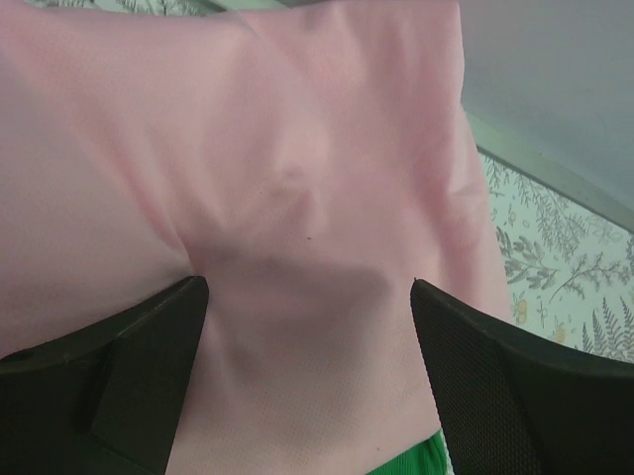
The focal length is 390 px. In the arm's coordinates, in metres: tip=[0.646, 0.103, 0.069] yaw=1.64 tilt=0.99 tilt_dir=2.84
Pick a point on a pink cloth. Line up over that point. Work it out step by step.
Pink cloth: pixel (282, 155)
Going straight down, the gripper lands at: (292, 285)
Offset right in the image ≈ -0.004 m
Offset up in the image ≈ 0.053 m
Image right, in the arm's axes = (cos(yaw), sin(yaw)) = (cos(1.64), sin(1.64)) = (-0.069, 0.998)
Image up, in the arm's axes = (-sin(yaw), cos(yaw)) = (-0.998, -0.069)
Move = offset right × image right + offset up × image up = -0.004 × (-0.069, 0.998) + 0.053 × (-0.998, -0.069) = (-0.053, -0.008) m
Target = tip + move = (0.646, 0.103) + (-0.053, -0.008) = (0.593, 0.095) m
Length of the move = √((-0.053)² + (-0.008)²) = 0.054 m
Lined up already (within 0.02 m)? 0.054 ≥ 0.02, so no
